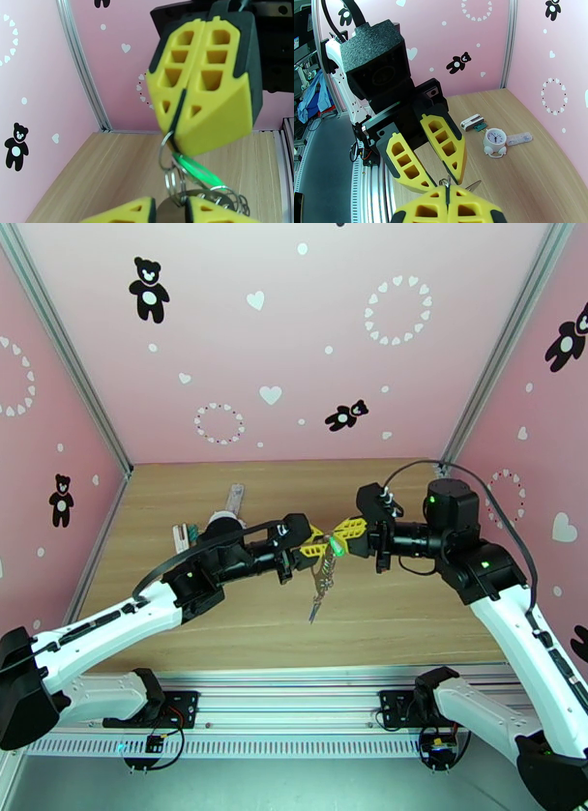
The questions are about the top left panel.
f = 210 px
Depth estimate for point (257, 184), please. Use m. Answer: about 0.417m
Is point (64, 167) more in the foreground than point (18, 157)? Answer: no
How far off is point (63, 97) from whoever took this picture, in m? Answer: about 0.733m
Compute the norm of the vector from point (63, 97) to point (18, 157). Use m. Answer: about 0.295m
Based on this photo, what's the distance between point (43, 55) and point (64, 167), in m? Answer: about 0.415m
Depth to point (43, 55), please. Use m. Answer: about 0.645m
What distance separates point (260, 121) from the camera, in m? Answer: about 0.626m
